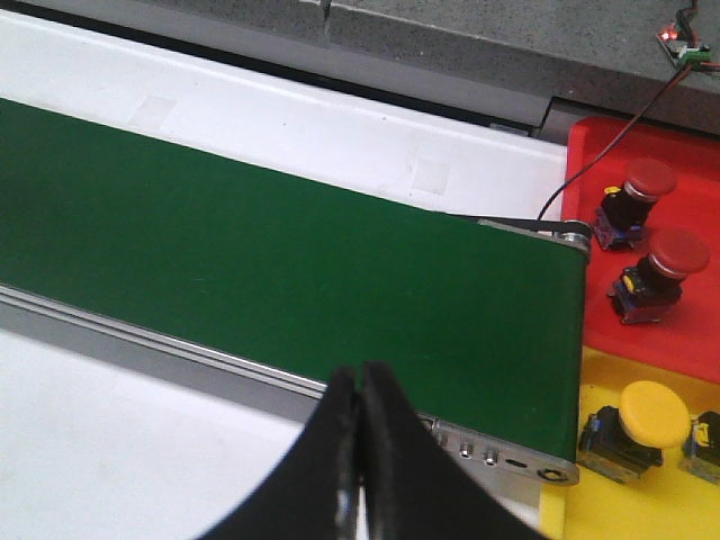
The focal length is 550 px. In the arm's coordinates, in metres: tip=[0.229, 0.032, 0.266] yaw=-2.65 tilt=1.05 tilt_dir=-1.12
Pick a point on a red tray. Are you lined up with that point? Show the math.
Red tray: at (681, 343)
Where the gripper would land if it went straight down: below the image
Error right in the image ≈ 0.250 m
Error up in the image ≈ 0.164 m
Image right, in the arm's axes = (cos(yaw), sin(yaw)) = (cos(-2.65), sin(-2.65)) = (-0.882, -0.472)
Image up, in the arm's axes = (-sin(yaw), cos(yaw)) = (0.472, -0.882)
Move = error right × image right + error up × image up = 0.250 × (-0.882, -0.472) + 0.164 × (0.472, -0.882) = (-0.143, -0.263) m
New position = tip + move = (0.229, 0.032) + (-0.143, -0.263) = (0.086, -0.231) m
Distance to move = √((-0.143)² + (-0.263)²) = 0.299 m
Lined up (within 0.02 m)? 0.299 ≥ 0.02, so no
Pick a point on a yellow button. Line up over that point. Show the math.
Yellow button: at (654, 413)
Where the gripper would land if it went straight down: below the image
Error right in the image ≈ 0.167 m
Error up in the image ≈ 0.077 m
Image right, in the arm's axes = (cos(yaw), sin(yaw)) = (cos(-2.65), sin(-2.65)) = (-0.882, -0.472)
Image up, in the arm's axes = (-sin(yaw), cos(yaw)) = (0.472, -0.882)
Move = error right × image right + error up × image up = 0.167 × (-0.882, -0.472) + 0.077 × (0.472, -0.882) = (-0.111, -0.147) m
New position = tip + move = (0.229, 0.032) + (-0.111, -0.147) = (0.118, -0.115) m
Distance to move = √((-0.111)² + (-0.147)²) = 0.184 m
Lined up before the move (within 0.02 m)? 0.184 ≥ 0.02, so no
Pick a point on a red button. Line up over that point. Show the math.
Red button: at (650, 177)
Where the gripper would land if it went straight down: below the image
Error right in the image ≈ 0.224 m
Error up in the image ≈ 0.259 m
Image right, in the arm's axes = (cos(yaw), sin(yaw)) = (cos(-2.65), sin(-2.65)) = (-0.882, -0.472)
Image up, in the arm's axes = (-sin(yaw), cos(yaw)) = (0.472, -0.882)
Move = error right × image right + error up × image up = 0.224 × (-0.882, -0.472) + 0.259 × (0.472, -0.882) = (-0.075, -0.334) m
New position = tip + move = (0.229, 0.032) + (-0.075, -0.334) = (0.154, -0.302) m
Distance to move = √((-0.075)² + (-0.334)²) = 0.342 m
Lined up before the move (within 0.02 m)? 0.342 ≥ 0.02, so no
